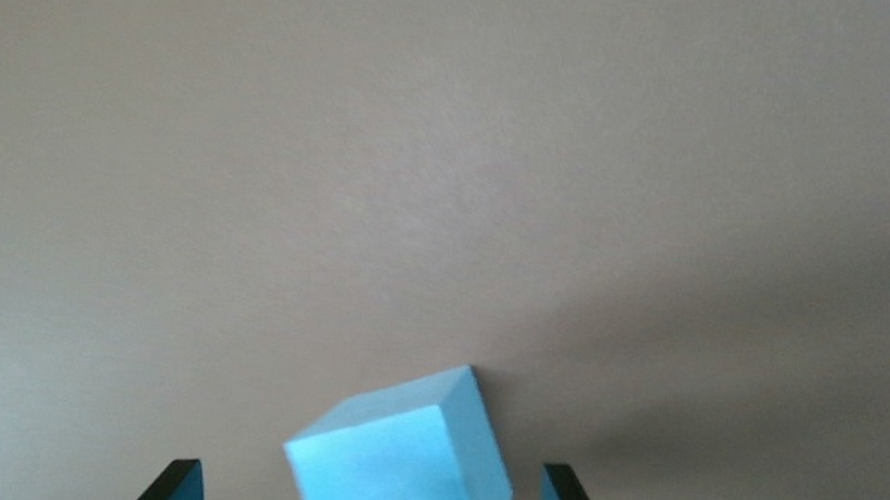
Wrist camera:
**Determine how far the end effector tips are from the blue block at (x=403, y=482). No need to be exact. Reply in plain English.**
The gap is 0.03 m.

